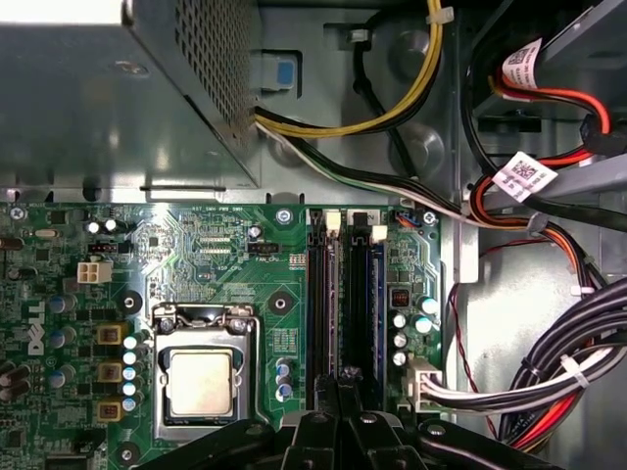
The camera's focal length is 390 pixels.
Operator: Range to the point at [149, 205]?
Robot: 19.4 centimetres
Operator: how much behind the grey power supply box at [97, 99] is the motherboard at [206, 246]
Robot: 11.4 centimetres
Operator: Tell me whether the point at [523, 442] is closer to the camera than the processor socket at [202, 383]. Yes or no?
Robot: Yes
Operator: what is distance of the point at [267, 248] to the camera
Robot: 19.4 centimetres
